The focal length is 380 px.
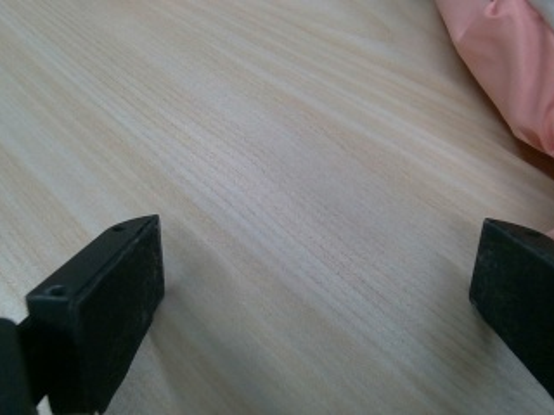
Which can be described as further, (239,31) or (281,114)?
(239,31)

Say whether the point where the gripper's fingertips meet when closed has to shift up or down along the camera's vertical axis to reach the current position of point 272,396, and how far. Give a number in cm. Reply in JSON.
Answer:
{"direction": "down", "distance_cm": 3.7}

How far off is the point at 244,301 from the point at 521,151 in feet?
0.335

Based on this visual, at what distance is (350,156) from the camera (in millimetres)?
123

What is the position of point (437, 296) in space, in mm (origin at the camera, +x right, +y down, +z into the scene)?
(43, 24, 100)

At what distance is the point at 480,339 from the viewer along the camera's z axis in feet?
0.311

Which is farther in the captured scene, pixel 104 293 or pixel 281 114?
pixel 281 114

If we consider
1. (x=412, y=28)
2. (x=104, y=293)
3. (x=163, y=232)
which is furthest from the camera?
(x=412, y=28)

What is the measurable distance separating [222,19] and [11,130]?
0.091 meters

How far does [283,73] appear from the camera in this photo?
5.57 inches

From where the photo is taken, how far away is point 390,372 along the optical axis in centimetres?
9.2

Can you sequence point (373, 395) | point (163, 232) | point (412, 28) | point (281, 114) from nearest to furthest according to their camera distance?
point (373, 395) → point (163, 232) → point (281, 114) → point (412, 28)

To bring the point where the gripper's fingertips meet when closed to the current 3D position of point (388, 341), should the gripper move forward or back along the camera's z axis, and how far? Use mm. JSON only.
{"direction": "back", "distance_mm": 17}

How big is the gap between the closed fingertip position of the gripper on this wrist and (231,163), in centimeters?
3.5

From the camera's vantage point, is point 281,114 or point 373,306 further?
point 281,114

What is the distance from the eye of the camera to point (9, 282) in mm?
104

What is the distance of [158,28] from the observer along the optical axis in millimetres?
155

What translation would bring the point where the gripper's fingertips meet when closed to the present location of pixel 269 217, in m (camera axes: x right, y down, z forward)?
(-0.012, -0.006, 0.000)

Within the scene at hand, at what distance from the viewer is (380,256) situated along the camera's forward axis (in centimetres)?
10.6

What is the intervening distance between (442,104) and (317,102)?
0.044 metres

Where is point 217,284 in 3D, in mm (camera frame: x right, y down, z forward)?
(-16, 21, 103)

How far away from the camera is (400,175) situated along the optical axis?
119 mm

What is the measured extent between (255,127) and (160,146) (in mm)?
33

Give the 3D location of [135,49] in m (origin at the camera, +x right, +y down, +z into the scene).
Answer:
(-0.056, -0.063, 0.149)

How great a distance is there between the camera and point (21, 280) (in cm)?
10.4

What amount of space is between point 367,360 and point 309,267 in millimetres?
28

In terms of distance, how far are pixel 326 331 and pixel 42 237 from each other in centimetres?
8.6
